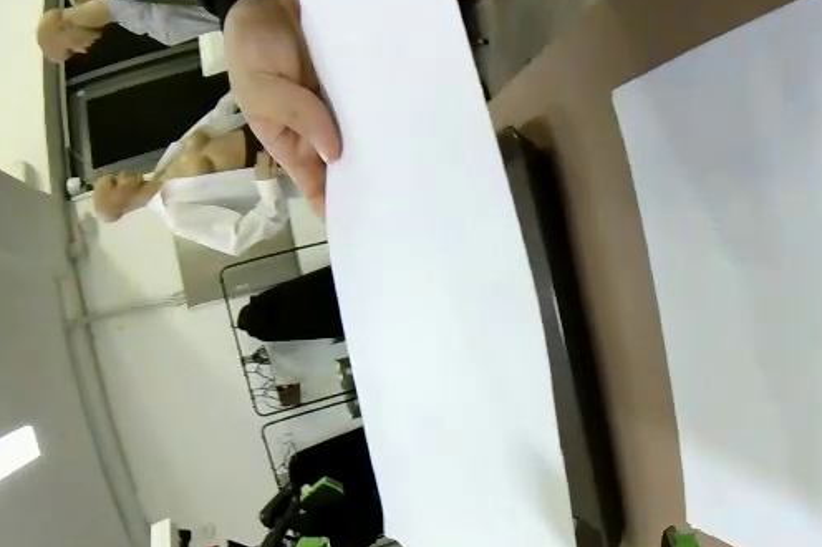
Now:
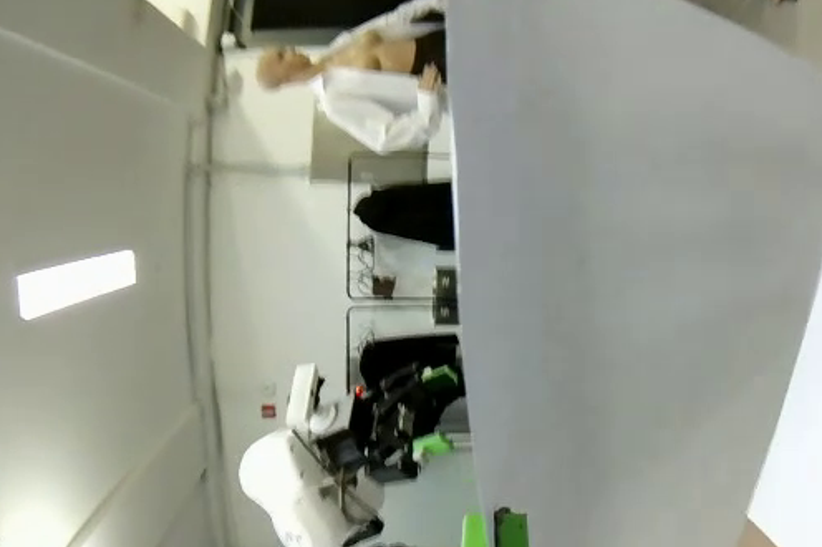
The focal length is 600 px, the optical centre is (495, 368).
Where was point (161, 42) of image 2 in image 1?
[7, 201]
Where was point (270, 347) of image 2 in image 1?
[197, 485]
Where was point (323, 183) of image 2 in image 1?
[202, 305]
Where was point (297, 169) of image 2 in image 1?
[172, 298]
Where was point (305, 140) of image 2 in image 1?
[172, 266]
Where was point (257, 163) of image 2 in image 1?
[132, 302]
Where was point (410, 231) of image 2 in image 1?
[299, 332]
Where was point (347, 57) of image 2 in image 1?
[179, 165]
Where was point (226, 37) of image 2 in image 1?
[71, 181]
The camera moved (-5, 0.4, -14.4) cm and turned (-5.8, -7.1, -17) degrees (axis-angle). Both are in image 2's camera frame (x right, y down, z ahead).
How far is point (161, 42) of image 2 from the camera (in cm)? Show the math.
Same point in image 1: (7, 201)
Lens distortion: too large to triangulate
Depth ≈ 294.6 cm
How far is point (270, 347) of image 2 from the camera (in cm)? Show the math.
Same point in image 1: (197, 485)
Lens distortion: too large to triangulate
Depth ≈ 453.1 cm
